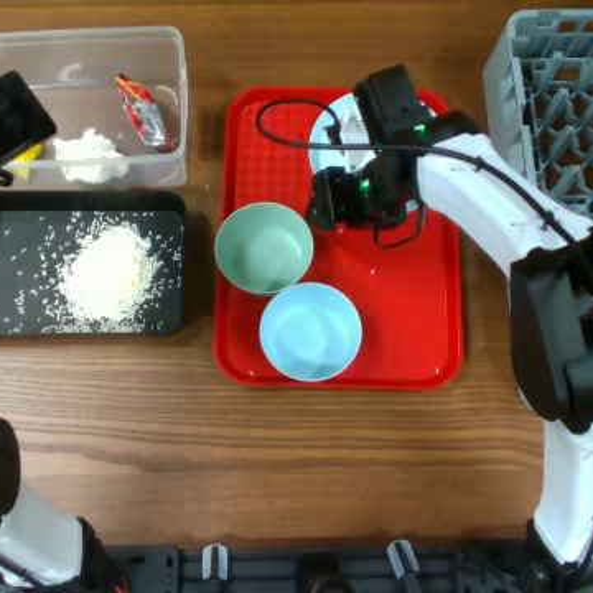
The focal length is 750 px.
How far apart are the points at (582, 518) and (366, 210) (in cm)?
37.6
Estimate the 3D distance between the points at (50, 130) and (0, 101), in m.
0.05
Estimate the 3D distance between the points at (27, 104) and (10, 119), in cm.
3.0
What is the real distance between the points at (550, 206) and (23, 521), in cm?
46.3
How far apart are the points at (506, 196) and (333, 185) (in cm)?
28.0
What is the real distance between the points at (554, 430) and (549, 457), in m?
0.06
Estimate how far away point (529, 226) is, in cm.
54.5
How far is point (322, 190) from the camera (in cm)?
84.3
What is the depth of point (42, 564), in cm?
61.7
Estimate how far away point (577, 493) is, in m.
0.61
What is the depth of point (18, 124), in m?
0.65
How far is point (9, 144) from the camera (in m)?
0.65
